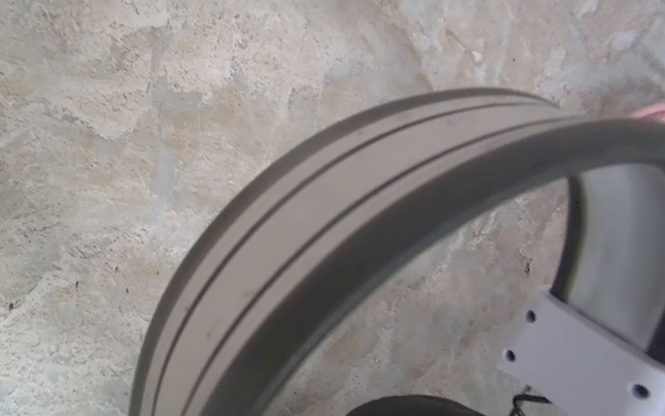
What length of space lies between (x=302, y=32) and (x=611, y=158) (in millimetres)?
184

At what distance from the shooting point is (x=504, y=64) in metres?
0.357

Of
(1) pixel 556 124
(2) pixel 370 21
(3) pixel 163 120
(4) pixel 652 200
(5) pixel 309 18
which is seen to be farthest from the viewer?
(2) pixel 370 21

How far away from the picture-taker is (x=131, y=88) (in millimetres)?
185

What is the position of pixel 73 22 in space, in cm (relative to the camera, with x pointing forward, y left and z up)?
(16.8, 10.0, 6.9)

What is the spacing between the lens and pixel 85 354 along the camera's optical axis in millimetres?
169

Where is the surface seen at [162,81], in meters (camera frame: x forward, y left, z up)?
(0.194, 0.072, 0.051)

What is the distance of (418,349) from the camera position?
0.297m

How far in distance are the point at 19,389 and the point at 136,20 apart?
0.478 feet

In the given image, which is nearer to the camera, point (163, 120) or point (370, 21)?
point (163, 120)

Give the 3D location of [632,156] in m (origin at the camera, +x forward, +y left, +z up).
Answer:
(0.092, -0.042, 0.007)

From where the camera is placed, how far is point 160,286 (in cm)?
19.1

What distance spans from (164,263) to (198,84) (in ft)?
0.248

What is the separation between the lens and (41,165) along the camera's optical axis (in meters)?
0.159

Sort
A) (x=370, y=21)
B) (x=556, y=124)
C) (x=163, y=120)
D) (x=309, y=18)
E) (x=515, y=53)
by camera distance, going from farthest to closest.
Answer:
1. (x=515, y=53)
2. (x=370, y=21)
3. (x=309, y=18)
4. (x=163, y=120)
5. (x=556, y=124)

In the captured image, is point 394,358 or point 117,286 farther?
point 394,358

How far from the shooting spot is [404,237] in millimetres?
67

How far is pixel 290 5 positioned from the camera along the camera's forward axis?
24.3 cm

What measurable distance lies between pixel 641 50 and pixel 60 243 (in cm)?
46.9

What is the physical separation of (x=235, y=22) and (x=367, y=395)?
0.189 metres

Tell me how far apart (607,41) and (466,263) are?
21.8cm

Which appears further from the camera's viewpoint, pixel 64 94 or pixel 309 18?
pixel 309 18

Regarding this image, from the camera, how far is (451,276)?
12.47 inches
